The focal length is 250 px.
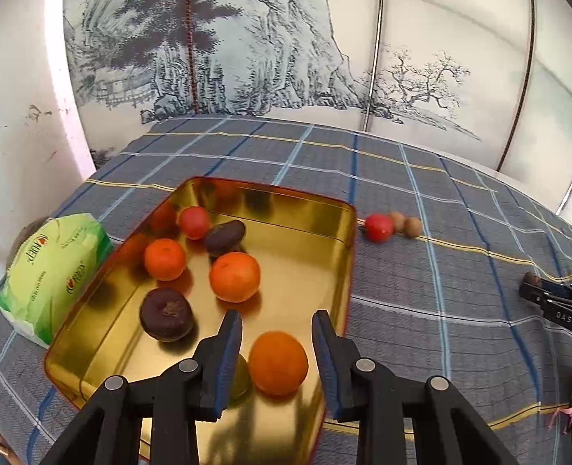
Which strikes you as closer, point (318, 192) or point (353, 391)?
point (353, 391)

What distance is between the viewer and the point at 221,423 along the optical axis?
128mm

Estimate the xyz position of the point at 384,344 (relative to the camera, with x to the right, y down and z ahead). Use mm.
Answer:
(80, 88, 179)

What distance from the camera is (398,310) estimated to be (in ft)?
0.667

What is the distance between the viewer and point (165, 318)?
0.517ft

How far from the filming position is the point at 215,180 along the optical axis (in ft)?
0.831

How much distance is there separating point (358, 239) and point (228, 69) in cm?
60.0

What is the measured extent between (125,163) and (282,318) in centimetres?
42.0

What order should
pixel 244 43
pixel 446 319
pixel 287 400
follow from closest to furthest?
pixel 287 400, pixel 446 319, pixel 244 43

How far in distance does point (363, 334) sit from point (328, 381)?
0.124 m

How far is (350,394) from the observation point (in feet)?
0.212

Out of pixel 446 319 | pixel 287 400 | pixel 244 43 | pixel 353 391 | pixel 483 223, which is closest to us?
pixel 353 391

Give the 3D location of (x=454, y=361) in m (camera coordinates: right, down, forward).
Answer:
(0.148, 0.107, 0.163)

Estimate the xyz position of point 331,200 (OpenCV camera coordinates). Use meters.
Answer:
(0.042, -0.030, 0.234)

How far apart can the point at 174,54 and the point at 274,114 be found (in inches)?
13.71

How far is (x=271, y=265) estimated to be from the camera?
0.772 feet

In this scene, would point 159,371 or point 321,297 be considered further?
point 321,297

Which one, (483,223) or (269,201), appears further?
(483,223)

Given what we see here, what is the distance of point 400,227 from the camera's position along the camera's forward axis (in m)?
0.271

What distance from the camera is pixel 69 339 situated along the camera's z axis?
11.9 centimetres

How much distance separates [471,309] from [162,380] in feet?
0.893

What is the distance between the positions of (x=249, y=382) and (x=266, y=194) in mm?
173

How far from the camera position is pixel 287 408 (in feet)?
0.461
